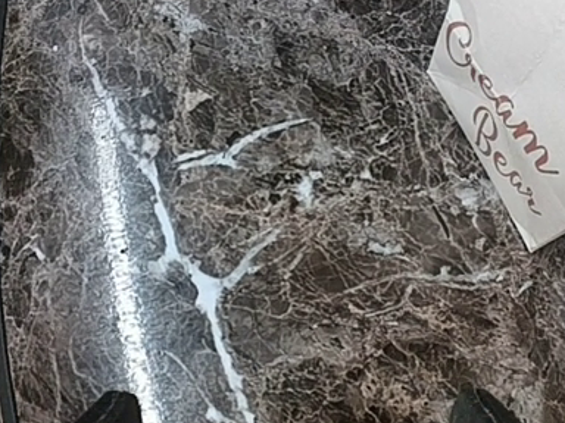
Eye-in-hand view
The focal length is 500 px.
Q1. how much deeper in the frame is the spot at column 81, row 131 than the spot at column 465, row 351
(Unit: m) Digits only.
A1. 0.051

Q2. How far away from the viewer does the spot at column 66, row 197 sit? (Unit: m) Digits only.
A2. 0.253

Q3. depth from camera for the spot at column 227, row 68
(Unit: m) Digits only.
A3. 0.270

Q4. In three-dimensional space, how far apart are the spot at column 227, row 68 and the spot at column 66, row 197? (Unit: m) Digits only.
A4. 0.113

